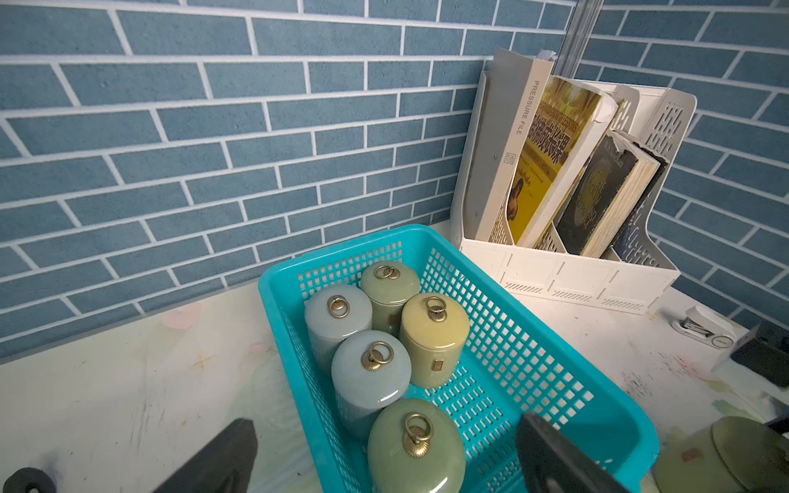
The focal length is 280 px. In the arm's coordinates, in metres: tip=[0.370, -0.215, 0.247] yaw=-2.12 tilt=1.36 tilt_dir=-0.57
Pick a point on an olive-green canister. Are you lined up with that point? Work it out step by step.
Olive-green canister: at (416, 448)
Where the gripper would land if lowered straight down: below the picture
Offset right in the picture ≈ 0.033 m
Offset up in the picture ≈ 0.041 m
Picture right, in the arm's axes = (cos(yaw), sin(yaw)) = (cos(-2.12), sin(-2.12)) = (-0.522, -0.853)
Picture up, in the arm's axes = (-sin(yaw), cos(yaw)) = (0.853, -0.522)
Move = offset right · picture right + offset up · picture up = 0.033 · (-0.522, -0.853) + 0.041 · (0.853, -0.522) = (0.018, -0.050) m
Target = tip + move = (0.370, -0.215) + (0.018, -0.050) = (0.388, -0.265) m
Distance to move = √(0.018² + (-0.050)²) = 0.053 m
Lined up (within 0.02 m)? 0.053 ≥ 0.02, so no
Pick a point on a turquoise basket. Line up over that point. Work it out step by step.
Turquoise basket: at (273, 278)
Where the gripper would land if lowered straight down: below the picture
Offset right in the picture ≈ -0.131 m
Offset up in the picture ≈ 0.213 m
Picture right, in the arm's axes = (cos(yaw), sin(yaw)) = (cos(-2.12), sin(-2.12)) = (-0.522, -0.853)
Picture up, in the arm's axes = (-sin(yaw), cos(yaw)) = (0.853, -0.522)
Move = offset right · picture right + offset up · picture up = -0.131 · (-0.522, -0.853) + 0.213 · (0.853, -0.522) = (0.250, 0.001) m
Target = tip + move = (0.370, -0.215) + (0.250, 0.001) = (0.620, -0.214) m
Distance to move = √(0.250² + 0.001²) = 0.250 m
Lined up before the move (within 0.02 m)? 0.250 ≥ 0.02, so no
